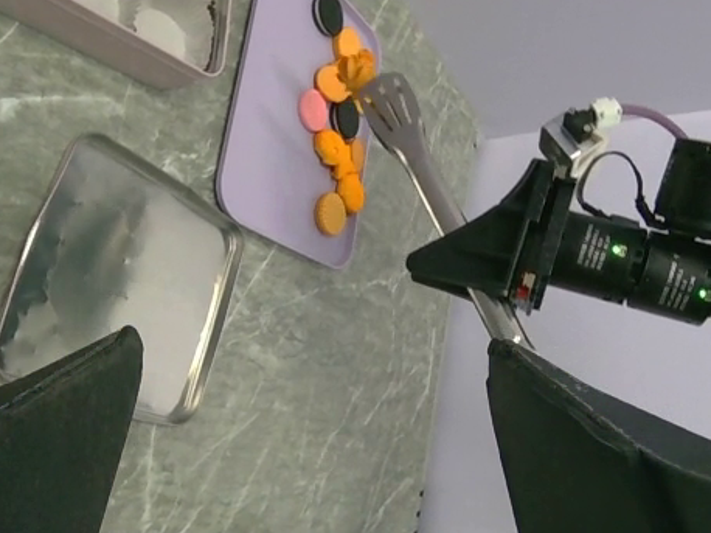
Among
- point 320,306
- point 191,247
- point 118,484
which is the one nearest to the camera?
point 118,484

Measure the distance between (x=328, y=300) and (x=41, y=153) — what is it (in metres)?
0.358

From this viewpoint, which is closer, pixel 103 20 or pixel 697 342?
pixel 103 20

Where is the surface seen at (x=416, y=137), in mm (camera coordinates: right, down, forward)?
(50, -105, 498)

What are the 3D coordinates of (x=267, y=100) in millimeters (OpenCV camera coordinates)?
(-88, -165, 605)

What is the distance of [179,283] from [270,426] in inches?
7.40

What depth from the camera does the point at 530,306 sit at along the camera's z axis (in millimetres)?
431

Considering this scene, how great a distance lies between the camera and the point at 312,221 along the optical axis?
664 millimetres

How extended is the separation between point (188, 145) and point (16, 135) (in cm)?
15.1

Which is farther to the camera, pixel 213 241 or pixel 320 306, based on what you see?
pixel 320 306

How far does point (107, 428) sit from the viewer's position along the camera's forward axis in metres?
0.126

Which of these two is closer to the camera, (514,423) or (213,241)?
(514,423)

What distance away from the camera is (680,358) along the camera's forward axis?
83.6 centimetres

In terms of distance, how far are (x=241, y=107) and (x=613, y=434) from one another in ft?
1.754

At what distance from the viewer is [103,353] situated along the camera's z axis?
12.5 cm

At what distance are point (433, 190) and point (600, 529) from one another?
40.6 cm

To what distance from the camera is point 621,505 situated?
0.081 metres

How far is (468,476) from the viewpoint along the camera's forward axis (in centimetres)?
92.6

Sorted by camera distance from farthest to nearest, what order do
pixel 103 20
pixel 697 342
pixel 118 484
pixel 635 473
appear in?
pixel 697 342 → pixel 118 484 → pixel 103 20 → pixel 635 473

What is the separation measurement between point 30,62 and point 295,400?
0.400 m

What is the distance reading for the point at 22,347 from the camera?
15.59 inches

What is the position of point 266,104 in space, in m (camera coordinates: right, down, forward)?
(-0.089, -0.160, 0.602)

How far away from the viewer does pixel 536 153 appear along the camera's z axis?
1071 millimetres
